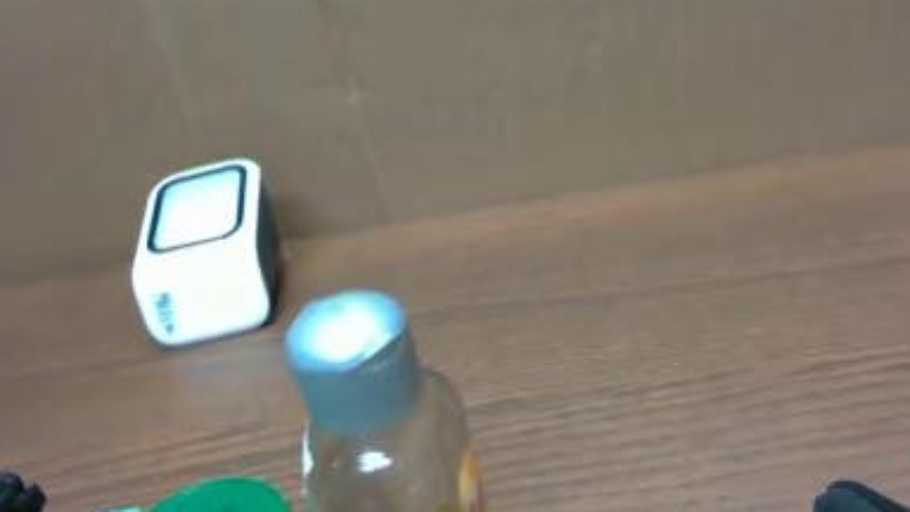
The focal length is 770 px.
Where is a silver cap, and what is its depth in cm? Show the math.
Location: (351, 359)
Edge pixels: (332, 295), (377, 430)
Size in pixels = √((377 - 332)² + (430 - 295)²) = 142 px
Physical size ≈ 3.5 cm
Distance = focal length × physical size / size in pixels = 770 × 3.5 / 142 = 19.0 cm
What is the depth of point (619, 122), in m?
0.598
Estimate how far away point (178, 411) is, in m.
0.473
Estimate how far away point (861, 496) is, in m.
0.086
